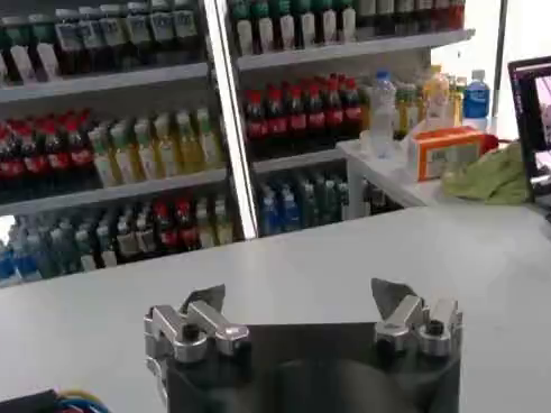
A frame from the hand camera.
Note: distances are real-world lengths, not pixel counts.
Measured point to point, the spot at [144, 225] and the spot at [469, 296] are 116.2 cm apart.
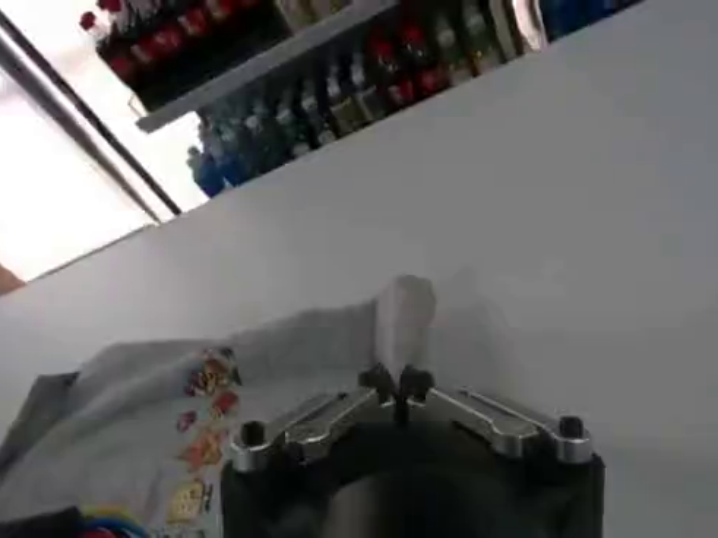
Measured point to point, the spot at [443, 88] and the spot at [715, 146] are 96.7 cm apart.
